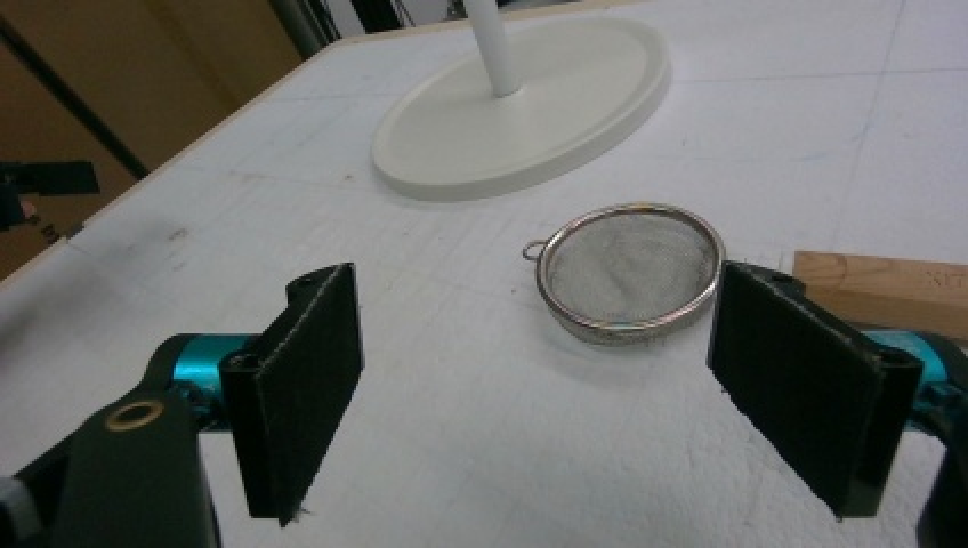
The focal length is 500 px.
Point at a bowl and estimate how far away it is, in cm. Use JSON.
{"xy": [631, 270], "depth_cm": 20.1}
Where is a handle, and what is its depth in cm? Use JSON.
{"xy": [880, 279], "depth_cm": 14.3}
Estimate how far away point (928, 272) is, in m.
0.140
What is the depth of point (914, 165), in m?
0.189
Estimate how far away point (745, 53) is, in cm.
28.9
